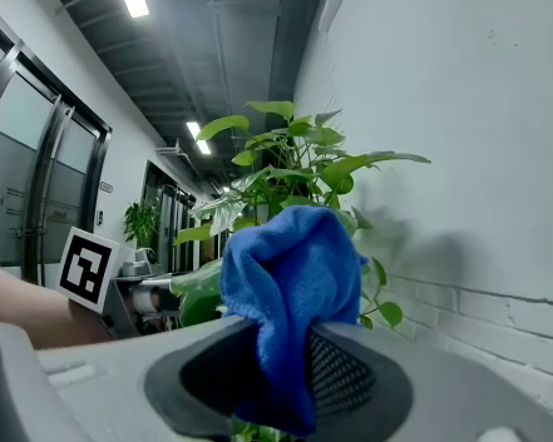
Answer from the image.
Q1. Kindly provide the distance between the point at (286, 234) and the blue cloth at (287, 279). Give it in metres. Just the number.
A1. 0.024

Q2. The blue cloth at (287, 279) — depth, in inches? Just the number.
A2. 3.9

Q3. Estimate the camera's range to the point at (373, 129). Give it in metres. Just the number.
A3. 0.673

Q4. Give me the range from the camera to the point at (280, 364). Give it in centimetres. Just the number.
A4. 8.4

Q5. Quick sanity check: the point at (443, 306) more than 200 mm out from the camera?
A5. Yes

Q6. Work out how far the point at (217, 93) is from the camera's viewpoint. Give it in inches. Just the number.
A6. 100.8

